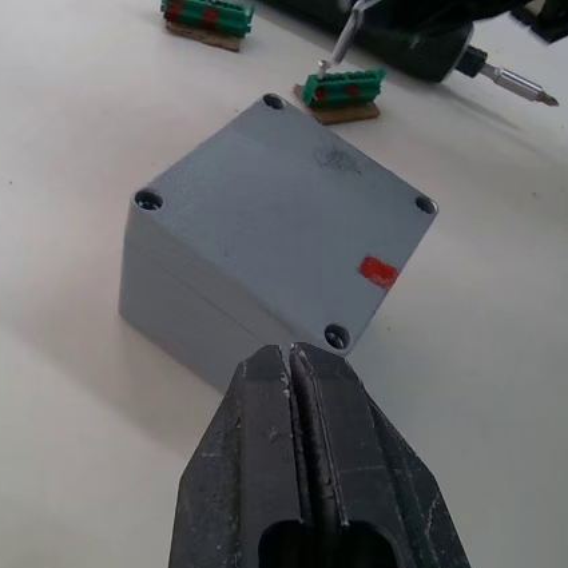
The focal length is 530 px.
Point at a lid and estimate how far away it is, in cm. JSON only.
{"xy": [284, 189], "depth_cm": 15.7}
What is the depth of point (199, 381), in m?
0.177
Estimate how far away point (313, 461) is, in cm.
6.7
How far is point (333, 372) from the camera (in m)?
0.079
